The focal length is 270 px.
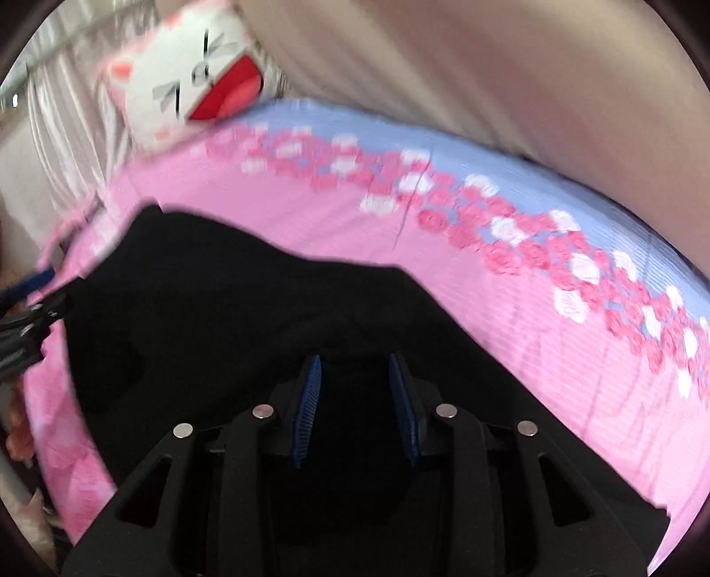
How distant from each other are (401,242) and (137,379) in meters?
0.224

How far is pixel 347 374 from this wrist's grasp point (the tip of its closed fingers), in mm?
11

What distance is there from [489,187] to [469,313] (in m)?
0.165

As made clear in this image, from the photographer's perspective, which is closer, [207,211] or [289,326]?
[289,326]

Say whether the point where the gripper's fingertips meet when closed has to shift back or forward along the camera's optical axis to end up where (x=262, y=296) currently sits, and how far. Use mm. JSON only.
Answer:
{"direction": "forward", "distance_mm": 35}

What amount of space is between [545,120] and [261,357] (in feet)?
1.070

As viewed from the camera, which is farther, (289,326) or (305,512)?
(289,326)

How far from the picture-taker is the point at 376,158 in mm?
295

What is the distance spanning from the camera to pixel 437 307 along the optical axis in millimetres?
147

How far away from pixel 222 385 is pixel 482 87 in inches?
13.98

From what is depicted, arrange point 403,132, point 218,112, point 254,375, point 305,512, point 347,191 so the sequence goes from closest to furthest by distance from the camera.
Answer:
1. point 305,512
2. point 254,375
3. point 347,191
4. point 403,132
5. point 218,112

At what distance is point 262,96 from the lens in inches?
17.45

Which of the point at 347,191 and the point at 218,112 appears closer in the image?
the point at 347,191

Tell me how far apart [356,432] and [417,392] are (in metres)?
0.054

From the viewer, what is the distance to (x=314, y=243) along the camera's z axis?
0.215 metres

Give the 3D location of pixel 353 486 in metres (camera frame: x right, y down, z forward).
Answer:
(0.000, 0.096, 0.107)

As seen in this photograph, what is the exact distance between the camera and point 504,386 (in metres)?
0.118

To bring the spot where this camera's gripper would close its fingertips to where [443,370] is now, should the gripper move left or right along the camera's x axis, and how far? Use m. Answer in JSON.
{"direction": "right", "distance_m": 0.045}

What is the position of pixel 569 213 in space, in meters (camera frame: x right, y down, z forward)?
(0.238, -0.082, 0.221)

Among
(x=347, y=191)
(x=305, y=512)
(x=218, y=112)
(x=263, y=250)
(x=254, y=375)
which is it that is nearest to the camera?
(x=305, y=512)

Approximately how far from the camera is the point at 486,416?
11.3 centimetres

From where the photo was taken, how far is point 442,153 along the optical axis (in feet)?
0.964

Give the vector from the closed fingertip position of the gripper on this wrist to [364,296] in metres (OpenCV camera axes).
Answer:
(0.005, -0.032, 0.027)

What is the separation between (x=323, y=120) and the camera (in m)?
0.389

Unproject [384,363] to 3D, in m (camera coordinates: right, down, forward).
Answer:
(0.016, 0.039, 0.136)

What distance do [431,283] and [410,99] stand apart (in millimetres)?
279

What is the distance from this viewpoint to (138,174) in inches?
15.13
